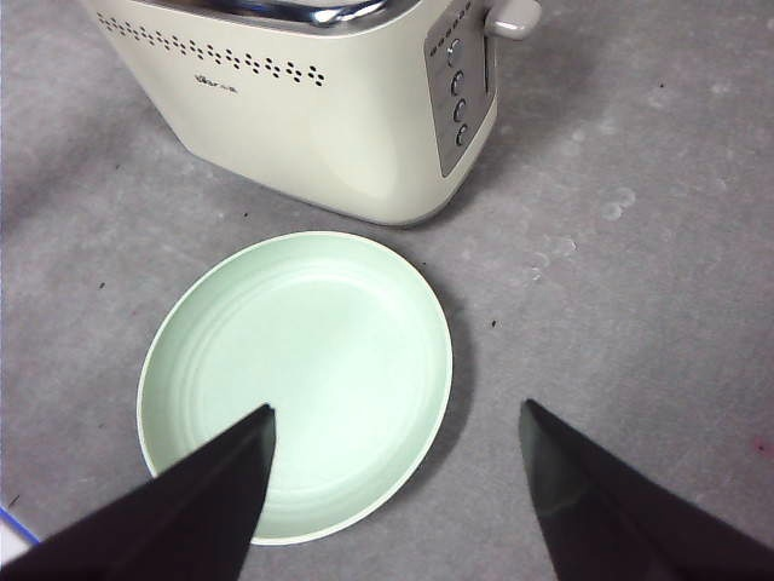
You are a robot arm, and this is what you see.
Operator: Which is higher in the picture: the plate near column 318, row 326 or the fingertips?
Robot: The plate near column 318, row 326
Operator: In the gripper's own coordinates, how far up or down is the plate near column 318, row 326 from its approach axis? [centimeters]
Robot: Down by 9 cm
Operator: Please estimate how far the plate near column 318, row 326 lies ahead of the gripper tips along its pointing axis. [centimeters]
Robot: 24 cm
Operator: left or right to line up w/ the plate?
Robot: Left
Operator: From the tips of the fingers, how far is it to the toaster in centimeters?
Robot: 21 cm
